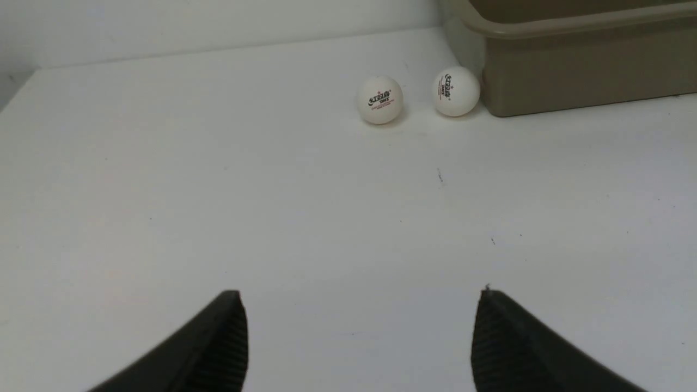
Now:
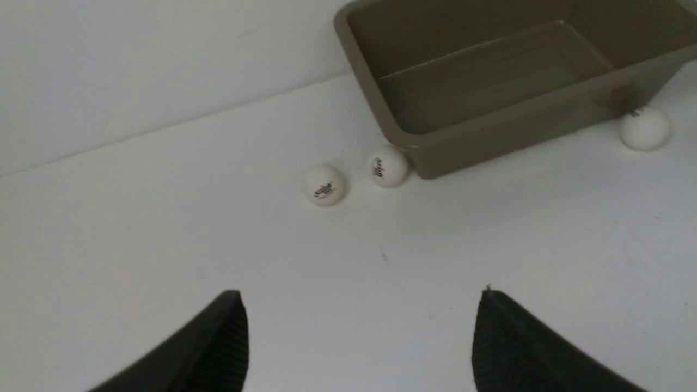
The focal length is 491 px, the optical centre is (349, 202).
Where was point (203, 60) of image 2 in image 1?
out of view
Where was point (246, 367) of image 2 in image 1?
on the gripper
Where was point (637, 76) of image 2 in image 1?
out of view
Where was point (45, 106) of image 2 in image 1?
out of view
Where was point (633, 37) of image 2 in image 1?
out of view
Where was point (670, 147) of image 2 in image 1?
out of view
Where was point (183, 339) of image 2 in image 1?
on the gripper
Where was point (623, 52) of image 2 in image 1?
out of view
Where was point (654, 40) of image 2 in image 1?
out of view
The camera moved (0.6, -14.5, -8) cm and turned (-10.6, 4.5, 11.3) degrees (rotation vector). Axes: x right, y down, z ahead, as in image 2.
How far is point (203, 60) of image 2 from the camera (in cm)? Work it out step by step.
In image 1: out of view, so can't triangulate
Depth ~ 55.2 cm
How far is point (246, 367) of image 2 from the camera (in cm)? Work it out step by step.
In image 1: it moves with the camera, so can't triangulate
Depth ~ 11.5 cm
